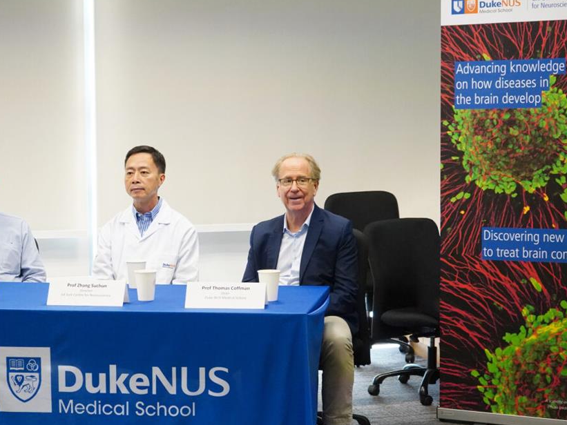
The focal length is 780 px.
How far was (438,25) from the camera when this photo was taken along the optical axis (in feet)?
19.4

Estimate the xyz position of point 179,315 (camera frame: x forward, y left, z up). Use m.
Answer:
(2.51, 0.34, -0.33)

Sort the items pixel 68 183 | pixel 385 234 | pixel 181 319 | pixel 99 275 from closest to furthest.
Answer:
pixel 181 319 → pixel 99 275 → pixel 385 234 → pixel 68 183

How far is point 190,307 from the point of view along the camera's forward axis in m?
2.56

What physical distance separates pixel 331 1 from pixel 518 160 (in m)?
2.51

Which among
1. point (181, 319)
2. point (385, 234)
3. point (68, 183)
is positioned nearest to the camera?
point (181, 319)

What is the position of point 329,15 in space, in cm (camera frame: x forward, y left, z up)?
(563, -33, 140)

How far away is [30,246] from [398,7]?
3.37 m

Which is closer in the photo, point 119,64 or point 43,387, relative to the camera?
point 43,387

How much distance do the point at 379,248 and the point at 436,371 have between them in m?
0.78

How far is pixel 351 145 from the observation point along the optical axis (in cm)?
571

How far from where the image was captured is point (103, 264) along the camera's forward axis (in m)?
3.48

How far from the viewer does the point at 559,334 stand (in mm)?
3562

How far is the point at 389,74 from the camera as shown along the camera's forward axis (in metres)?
5.77

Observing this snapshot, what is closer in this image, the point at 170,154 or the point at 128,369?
the point at 128,369

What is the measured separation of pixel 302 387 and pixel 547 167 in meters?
1.71

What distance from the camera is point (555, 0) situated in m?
3.50

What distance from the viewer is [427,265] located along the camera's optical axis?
4.21 meters

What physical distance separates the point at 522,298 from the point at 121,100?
300 cm

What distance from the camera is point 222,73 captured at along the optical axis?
5.47m

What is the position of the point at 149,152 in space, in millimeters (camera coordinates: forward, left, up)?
(3414, 587, 264)

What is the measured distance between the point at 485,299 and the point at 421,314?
1.65ft

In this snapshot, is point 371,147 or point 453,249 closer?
point 453,249
